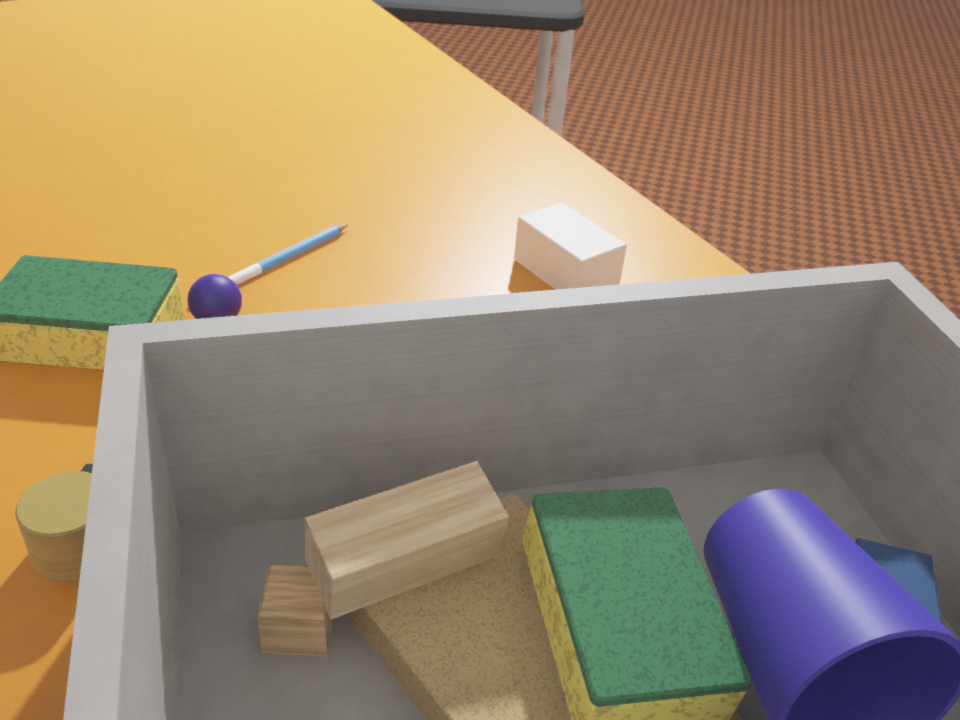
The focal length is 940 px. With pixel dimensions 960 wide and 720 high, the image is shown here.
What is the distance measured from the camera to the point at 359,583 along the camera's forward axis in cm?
38.4

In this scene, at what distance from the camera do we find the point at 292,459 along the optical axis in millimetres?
446

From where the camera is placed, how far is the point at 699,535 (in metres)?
0.480

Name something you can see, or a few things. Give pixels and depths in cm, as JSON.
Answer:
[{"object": "pen", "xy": [286, 254], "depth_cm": 65.7}, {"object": "box", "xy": [568, 249], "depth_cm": 62.9}]

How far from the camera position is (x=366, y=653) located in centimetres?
41.3

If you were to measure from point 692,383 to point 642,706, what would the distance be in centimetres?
18.2

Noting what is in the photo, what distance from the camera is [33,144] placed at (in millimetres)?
776

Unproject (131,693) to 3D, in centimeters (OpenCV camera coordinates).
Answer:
(-10.5, 10.1, 28.3)

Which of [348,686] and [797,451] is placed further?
[797,451]

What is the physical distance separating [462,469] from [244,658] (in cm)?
12.5

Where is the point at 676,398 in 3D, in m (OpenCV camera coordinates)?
(0.101, 0.020, 0.482)

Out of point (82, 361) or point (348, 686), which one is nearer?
point (348, 686)

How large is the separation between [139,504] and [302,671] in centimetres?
11.6

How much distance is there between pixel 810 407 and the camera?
511mm

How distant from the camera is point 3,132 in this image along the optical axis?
789 mm

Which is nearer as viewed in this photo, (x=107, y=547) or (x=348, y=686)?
(x=107, y=547)

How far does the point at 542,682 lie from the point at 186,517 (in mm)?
191

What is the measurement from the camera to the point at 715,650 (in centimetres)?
35.9
